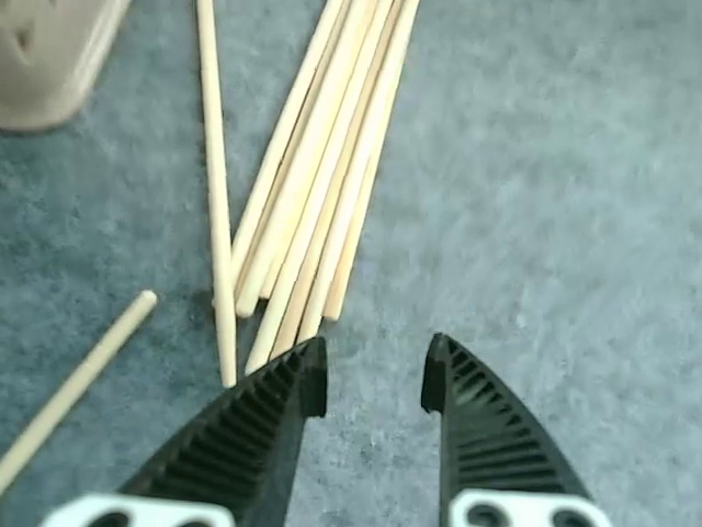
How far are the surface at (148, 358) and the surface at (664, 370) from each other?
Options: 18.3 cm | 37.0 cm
18.3 cm

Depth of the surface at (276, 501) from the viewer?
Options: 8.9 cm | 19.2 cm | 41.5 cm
8.9 cm

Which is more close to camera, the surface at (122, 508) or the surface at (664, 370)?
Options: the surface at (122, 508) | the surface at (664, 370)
the surface at (122, 508)

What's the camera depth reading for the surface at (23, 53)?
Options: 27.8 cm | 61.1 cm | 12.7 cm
12.7 cm

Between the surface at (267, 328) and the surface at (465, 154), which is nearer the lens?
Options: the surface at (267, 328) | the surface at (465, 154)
the surface at (267, 328)

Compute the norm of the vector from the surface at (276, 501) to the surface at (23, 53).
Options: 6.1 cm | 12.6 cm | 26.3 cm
12.6 cm

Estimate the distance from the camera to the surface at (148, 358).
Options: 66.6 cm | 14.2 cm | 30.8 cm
14.2 cm

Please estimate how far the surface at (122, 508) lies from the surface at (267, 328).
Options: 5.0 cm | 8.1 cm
8.1 cm

